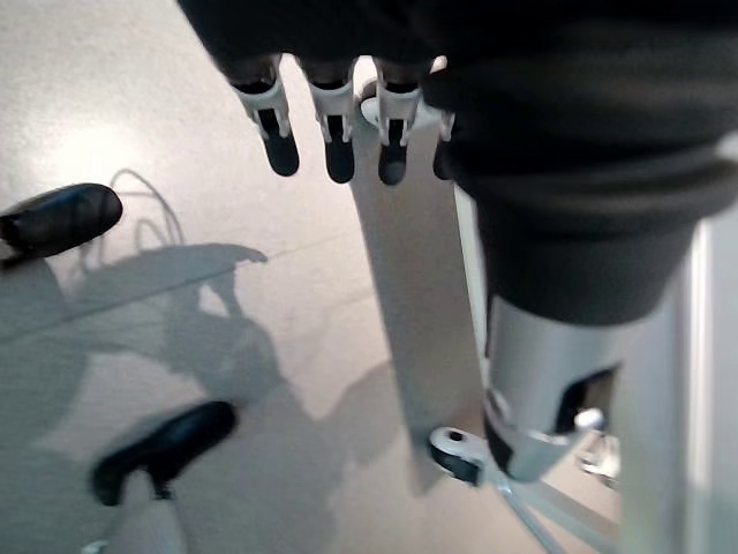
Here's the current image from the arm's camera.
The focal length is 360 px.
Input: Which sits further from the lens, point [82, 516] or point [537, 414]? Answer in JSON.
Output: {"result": "point [82, 516]"}
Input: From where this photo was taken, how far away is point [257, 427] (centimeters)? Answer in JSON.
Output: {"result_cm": 59.5}
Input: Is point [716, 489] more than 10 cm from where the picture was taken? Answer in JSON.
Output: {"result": true}
